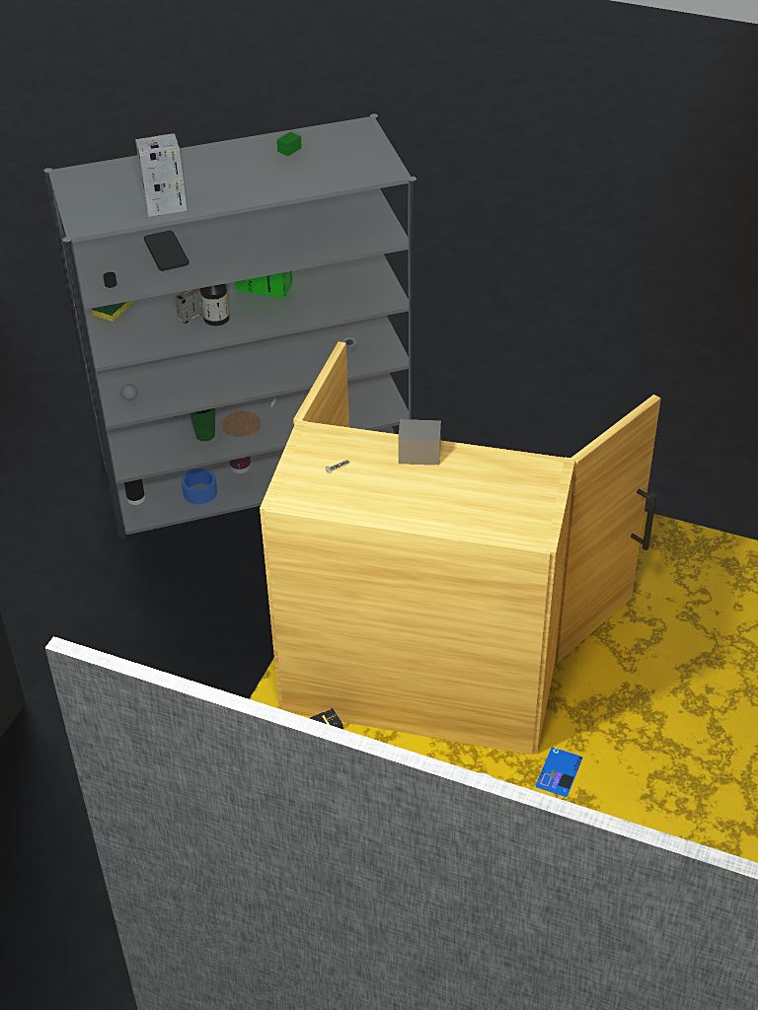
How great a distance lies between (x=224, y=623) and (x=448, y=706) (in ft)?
4.883

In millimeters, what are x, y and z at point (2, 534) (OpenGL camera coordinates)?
(-1021, -79, -4065)

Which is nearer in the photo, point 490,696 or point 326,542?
point 326,542

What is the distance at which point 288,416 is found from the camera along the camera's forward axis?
161.31 inches

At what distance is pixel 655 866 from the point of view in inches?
64.70

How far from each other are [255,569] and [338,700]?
1.513 metres

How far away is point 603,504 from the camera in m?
2.412

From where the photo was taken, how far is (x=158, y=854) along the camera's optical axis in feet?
6.814

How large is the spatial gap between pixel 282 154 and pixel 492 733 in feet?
5.851

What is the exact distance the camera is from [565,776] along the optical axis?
241.7cm

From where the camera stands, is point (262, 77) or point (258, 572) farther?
point (262, 77)

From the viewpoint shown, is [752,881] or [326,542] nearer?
[752,881]

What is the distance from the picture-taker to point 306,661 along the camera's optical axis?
2.418 meters

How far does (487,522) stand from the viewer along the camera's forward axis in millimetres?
2177

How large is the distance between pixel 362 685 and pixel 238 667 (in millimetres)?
1326

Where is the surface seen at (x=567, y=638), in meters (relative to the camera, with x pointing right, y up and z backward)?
(0.322, -0.229, -2.569)

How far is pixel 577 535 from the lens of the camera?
239.7 centimetres
